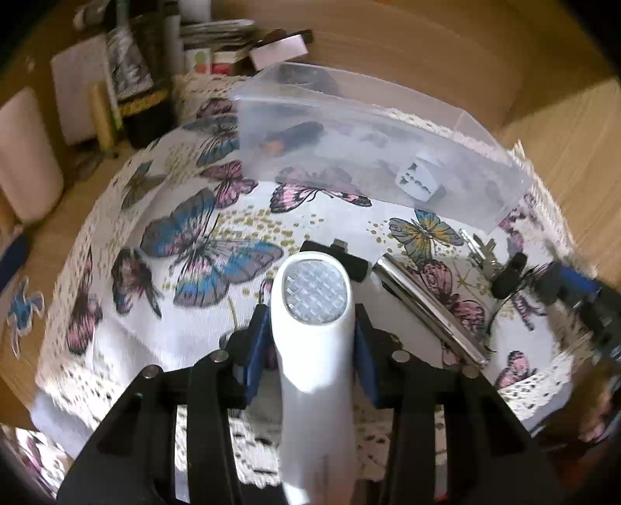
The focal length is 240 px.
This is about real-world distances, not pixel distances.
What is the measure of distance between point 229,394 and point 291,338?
37 millimetres

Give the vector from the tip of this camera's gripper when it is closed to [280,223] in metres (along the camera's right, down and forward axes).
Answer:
(-0.020, -0.054, 0.032)

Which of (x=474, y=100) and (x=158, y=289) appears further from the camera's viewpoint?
(x=474, y=100)

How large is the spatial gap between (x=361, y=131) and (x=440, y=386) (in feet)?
0.48

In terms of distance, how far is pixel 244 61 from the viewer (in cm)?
22.9

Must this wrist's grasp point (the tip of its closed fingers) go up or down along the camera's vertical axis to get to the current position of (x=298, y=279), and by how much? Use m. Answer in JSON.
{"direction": "up", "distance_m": 0.022}

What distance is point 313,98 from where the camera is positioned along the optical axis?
26.9cm

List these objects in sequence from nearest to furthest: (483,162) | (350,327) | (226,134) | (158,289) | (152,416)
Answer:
(152,416)
(350,327)
(158,289)
(483,162)
(226,134)

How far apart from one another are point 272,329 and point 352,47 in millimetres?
405

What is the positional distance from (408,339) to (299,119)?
15.2cm

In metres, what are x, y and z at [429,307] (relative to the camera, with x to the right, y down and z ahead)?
(0.072, 0.034, 0.129)

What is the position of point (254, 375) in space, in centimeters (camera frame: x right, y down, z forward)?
(-2.0, 4.4, 7.5)

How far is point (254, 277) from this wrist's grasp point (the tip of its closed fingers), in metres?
0.04

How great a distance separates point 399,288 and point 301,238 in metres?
0.07

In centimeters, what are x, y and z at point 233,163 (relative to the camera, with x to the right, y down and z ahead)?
(-6.8, -7.7, 19.2)

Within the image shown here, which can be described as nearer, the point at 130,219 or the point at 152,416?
the point at 152,416

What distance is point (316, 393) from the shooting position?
8.5 centimetres

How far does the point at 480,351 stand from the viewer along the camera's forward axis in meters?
0.11

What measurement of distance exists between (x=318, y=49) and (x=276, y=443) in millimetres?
452

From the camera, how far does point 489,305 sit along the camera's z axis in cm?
14.7

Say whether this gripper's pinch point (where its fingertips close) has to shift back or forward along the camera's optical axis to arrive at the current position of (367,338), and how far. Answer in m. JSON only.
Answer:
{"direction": "back", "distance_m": 0.041}

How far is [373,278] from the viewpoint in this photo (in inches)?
5.84

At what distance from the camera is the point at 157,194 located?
16.2cm

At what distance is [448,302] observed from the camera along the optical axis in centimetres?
14.6

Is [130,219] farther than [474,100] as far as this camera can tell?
No

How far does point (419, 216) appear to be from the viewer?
0.19m

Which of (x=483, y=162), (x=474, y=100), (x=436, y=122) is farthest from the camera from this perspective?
(x=474, y=100)
